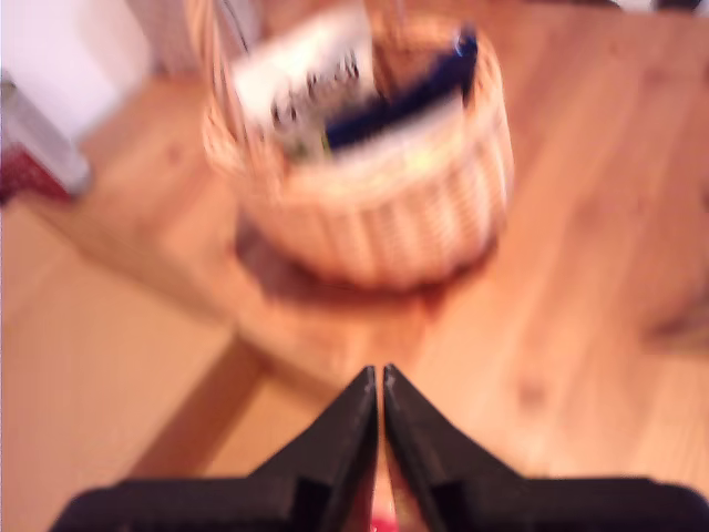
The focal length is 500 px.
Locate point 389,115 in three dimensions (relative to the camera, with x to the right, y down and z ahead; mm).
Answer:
(16, -93, 297)

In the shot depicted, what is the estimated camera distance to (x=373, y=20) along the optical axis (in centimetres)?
37.3

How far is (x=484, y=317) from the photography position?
353 millimetres

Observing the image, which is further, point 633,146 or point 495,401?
point 633,146

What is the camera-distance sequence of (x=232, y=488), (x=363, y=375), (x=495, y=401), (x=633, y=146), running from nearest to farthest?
1. (x=232, y=488)
2. (x=363, y=375)
3. (x=495, y=401)
4. (x=633, y=146)

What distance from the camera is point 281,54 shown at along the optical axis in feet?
1.243

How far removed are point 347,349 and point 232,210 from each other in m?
0.194

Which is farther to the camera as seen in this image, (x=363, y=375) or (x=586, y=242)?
(x=586, y=242)

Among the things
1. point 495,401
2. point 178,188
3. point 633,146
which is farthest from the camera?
point 178,188

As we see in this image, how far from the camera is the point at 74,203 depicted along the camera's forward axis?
0.547m

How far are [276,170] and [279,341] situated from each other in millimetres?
105

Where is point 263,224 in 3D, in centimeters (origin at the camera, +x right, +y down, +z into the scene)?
(-6.7, -3.2, 33.9)

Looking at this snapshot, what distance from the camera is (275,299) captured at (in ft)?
1.318

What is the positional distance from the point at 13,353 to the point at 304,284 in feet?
0.721

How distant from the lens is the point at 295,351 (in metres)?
0.305

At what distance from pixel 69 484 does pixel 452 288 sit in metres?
0.274

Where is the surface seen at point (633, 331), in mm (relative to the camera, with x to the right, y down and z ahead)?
(172, 38, 320)

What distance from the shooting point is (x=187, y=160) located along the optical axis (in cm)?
53.9

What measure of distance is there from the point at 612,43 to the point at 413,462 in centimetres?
52.4

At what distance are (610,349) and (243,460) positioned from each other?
25.0 centimetres

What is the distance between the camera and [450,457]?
0.277 ft

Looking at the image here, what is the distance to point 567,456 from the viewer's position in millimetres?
290

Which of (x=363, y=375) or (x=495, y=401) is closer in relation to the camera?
(x=363, y=375)
